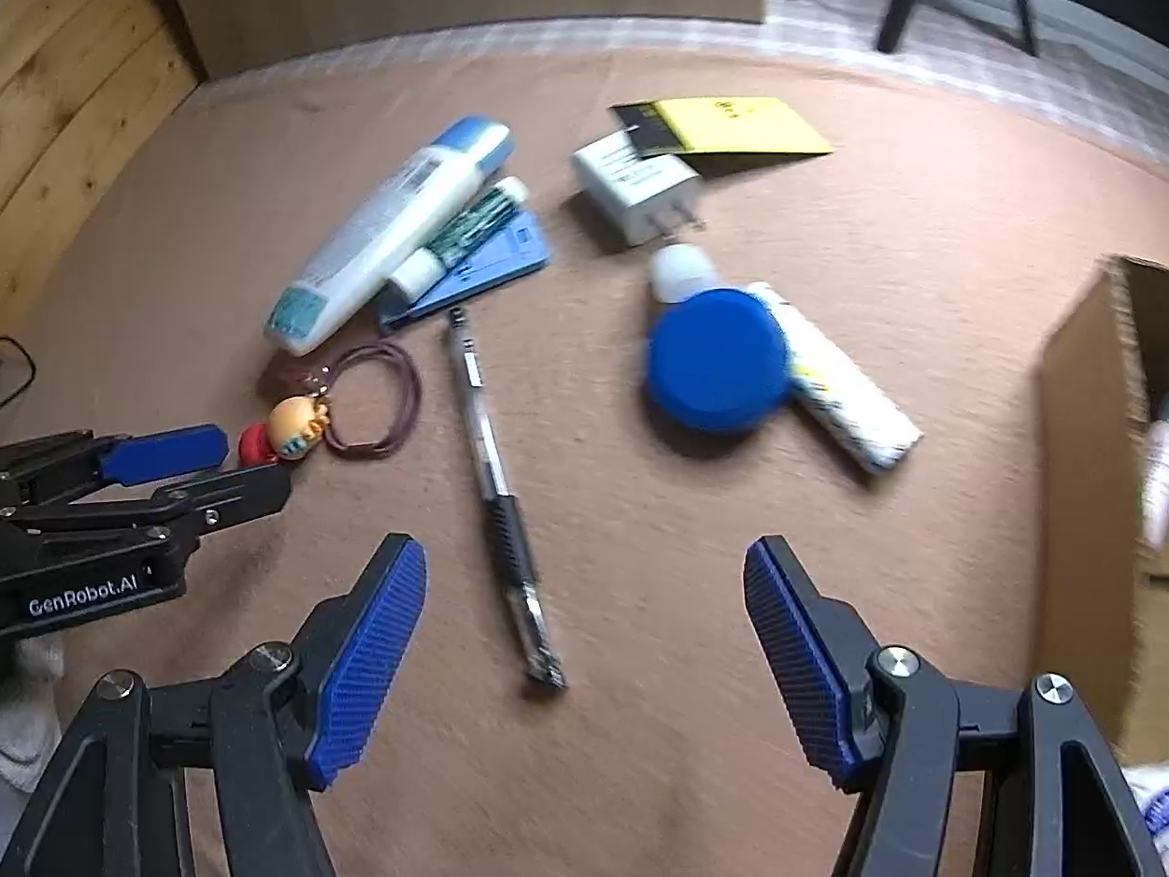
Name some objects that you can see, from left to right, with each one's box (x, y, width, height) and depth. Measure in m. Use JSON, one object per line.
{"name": "white tube", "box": [264, 117, 249, 238], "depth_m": 0.236}
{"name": "brown hair tie", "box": [318, 340, 103, 120], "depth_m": 0.230}
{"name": "blue card", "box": [377, 209, 172, 123], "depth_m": 0.241}
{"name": "green glue stick", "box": [388, 177, 142, 126], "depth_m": 0.235}
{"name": "clear black pen", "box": [449, 307, 117, 383], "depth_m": 0.175}
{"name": "white power adapter", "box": [572, 131, 129, 115], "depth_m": 0.217}
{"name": "yellow black card", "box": [612, 97, 221, 60], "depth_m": 0.243}
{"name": "blue round lid", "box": [647, 288, 142, 145], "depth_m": 0.185}
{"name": "white tube", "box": [746, 282, 176, 192], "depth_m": 0.181}

